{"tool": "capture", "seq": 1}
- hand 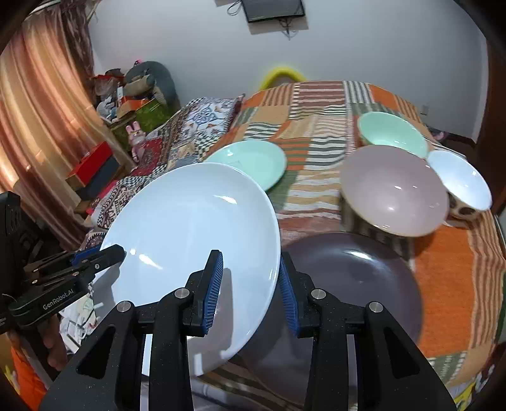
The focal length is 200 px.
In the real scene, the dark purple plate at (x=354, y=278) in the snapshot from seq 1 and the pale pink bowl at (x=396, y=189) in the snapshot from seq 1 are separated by 15 cm, point to point.
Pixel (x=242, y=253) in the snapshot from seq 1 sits 13 cm from the camera.
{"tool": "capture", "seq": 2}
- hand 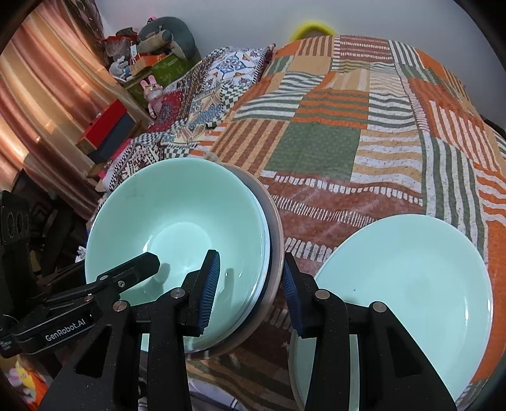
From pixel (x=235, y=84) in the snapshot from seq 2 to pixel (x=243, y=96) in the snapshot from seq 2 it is 9 cm.
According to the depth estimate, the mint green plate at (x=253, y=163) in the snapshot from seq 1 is 39 cm from the camera.
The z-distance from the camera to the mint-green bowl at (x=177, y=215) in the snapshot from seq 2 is 17 cm.
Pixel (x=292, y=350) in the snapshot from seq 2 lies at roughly 10 cm from the camera.
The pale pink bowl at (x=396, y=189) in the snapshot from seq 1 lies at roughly 22 cm from the camera.
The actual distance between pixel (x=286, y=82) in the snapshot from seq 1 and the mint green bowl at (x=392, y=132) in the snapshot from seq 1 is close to 122 cm.
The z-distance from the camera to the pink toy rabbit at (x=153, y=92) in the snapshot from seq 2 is 68 cm.
